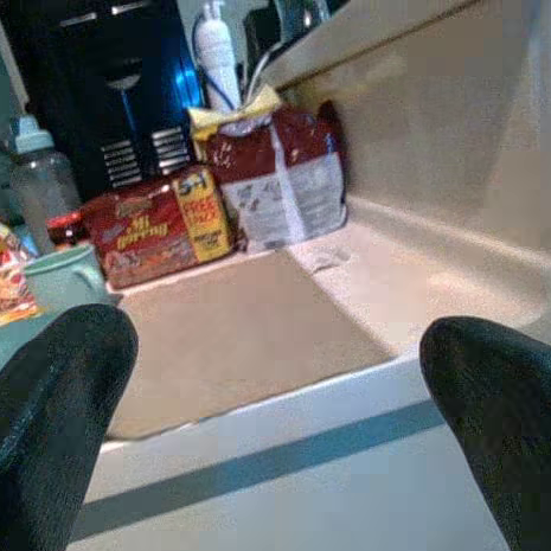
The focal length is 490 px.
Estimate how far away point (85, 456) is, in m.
0.08
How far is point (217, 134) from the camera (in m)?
0.64
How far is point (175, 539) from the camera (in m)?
0.35
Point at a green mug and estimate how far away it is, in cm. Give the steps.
Location: (64, 279)
Opposite edges: (32, 292), (101, 273)
Apparent size = √((101 − 32)² + (292 − 273)²) = 72 px
Real size ≈ 7.5 cm
Distance = focal length × real size / apparent size = 490 × 7.5 / 72 = 51.0 cm
